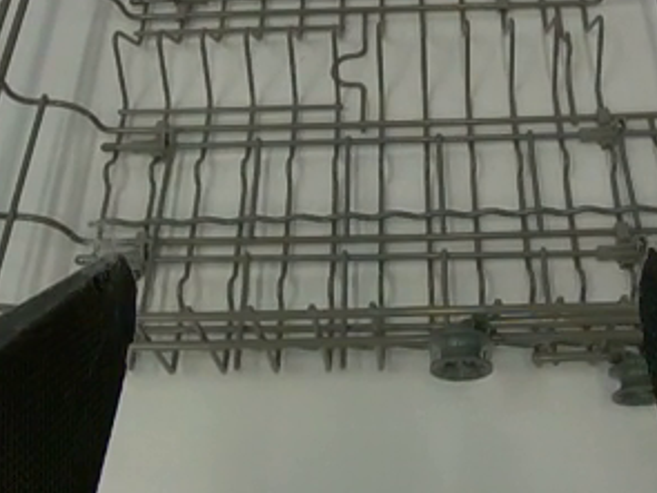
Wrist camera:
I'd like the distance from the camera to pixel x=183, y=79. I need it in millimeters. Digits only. 603
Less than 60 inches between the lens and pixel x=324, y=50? yes
